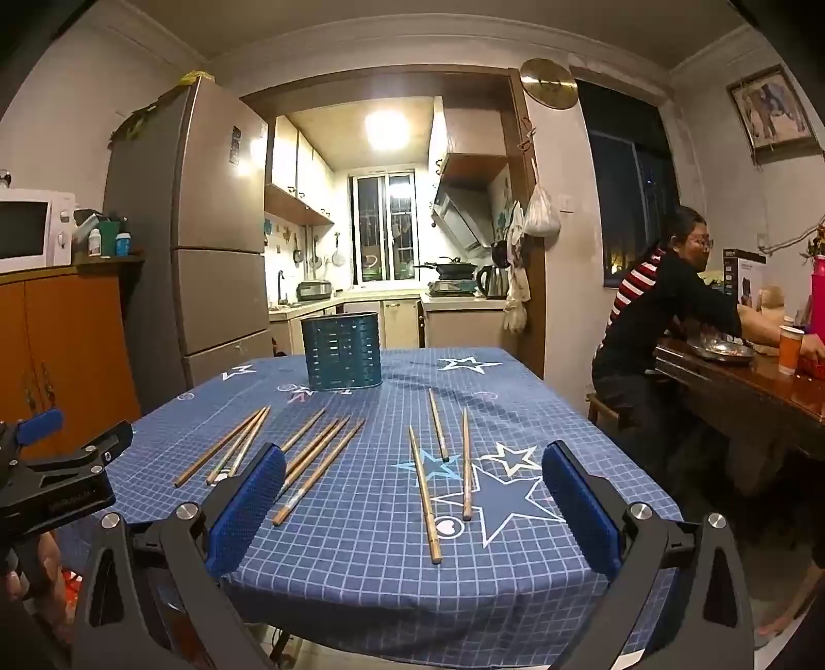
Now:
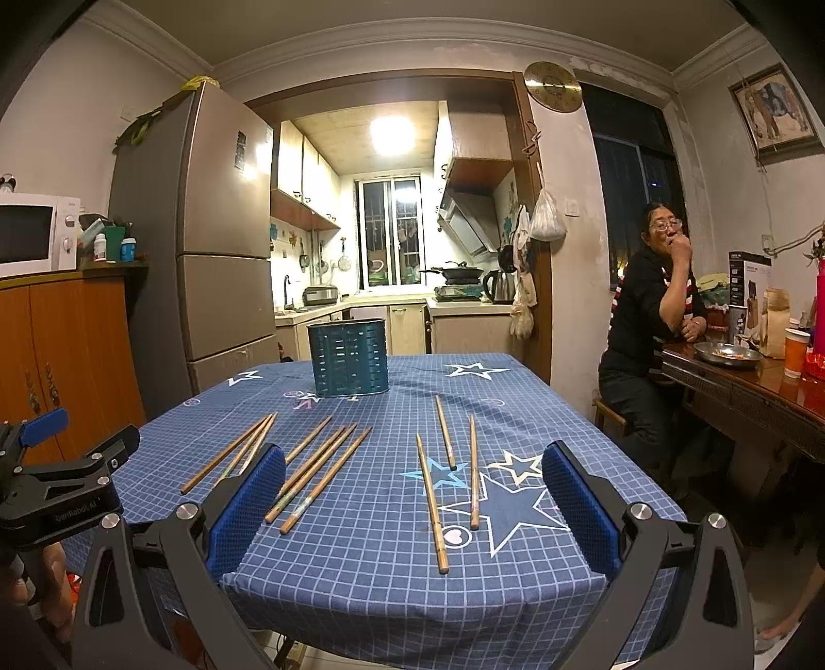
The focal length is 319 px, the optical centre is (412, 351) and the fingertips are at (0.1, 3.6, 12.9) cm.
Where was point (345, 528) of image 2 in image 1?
[338, 519]
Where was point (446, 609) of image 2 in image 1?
[439, 600]
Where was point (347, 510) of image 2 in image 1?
[340, 501]
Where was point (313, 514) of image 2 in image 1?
[306, 505]
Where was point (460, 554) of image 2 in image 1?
[453, 545]
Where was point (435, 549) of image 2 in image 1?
[428, 540]
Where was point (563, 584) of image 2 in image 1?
[556, 574]
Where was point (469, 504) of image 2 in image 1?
[462, 495]
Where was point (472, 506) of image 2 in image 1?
[465, 497]
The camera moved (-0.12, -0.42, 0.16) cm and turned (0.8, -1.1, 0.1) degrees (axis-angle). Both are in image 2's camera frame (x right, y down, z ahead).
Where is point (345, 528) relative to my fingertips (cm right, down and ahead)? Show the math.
Same point in image 1: (338, 519)
Lens distortion: too large to triangulate
Depth by eye ≈ 23.9 cm
Right of the camera ≈ -5.7 cm
Down from the camera ≈ 15.2 cm
From the fingertips = (right, down, depth) - fingertips = (-5.7, 15.2, 23.9) - (0.1, 3.6, 12.9) = (-5.8, 11.6, 11.0) cm
If I closed now, would that point be between the fingertips? no
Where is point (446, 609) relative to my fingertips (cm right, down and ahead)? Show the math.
Same point in image 1: (439, 600)
Lens distortion: too large to triangulate
Depth by eye ≈ 15.3 cm
Right of the camera ≈ 2.2 cm
Down from the camera ≈ 16.6 cm
From the fingertips = (right, down, depth) - fingertips = (2.2, 16.6, 15.3) - (0.1, 3.6, 12.9) = (2.1, 13.0, 2.4) cm
If I closed now, would that point be between the fingertips? no
